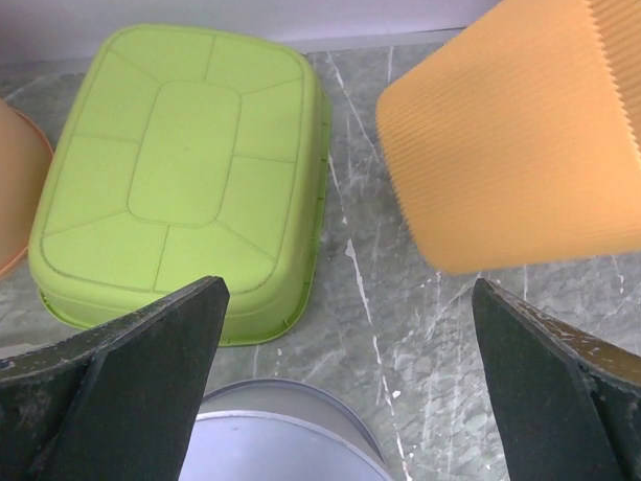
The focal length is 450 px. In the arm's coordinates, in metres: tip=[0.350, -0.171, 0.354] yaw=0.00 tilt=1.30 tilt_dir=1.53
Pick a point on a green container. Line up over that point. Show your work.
Green container: pixel (183, 196)
Where the gripper would land: (309, 380)
Error right in the image: about -0.132 m
Error up in the image: about 0.157 m
Image right, in the arm's axes = (cos(yaw), sin(yaw)) = (cos(0.00), sin(0.00)) = (1.000, 0.000)
Image up, in the arm's axes = (-sin(yaw), cos(yaw)) = (0.000, 1.000)
Move = error right * image right + error up * image up = -0.132 * (1.000, 0.000) + 0.157 * (0.000, 1.000) = (-0.132, 0.157) m
New position = tip + move = (0.350, -0.171) + (-0.132, 0.157) = (0.218, -0.014) m
Distance to move = sqrt((-0.132)^2 + 0.157^2) = 0.205 m
Lined up before the move (within 0.02 m)? 0.205 >= 0.02, so no
